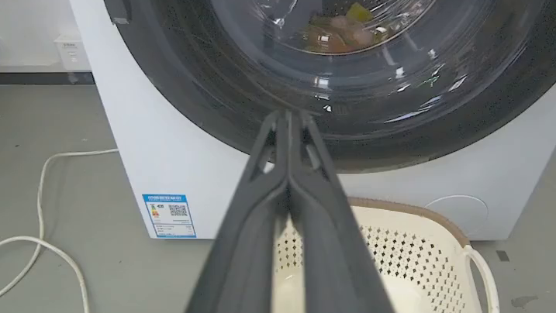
Operator: Please report the distance between the lens and the surface at 216,70. Use mm.
Robot: 427 millimeters
Operator: Please report the distance between the lens and the surface at 150,227. Use mm.
Robot: 674 millimeters
Operator: Please report the distance between the lens and the surface at 177,287. Use mm.
Robot: 658 millimeters
Operator: Please report the distance between the lens and the surface at 84,129. Use mm.
Robot: 989 millimeters
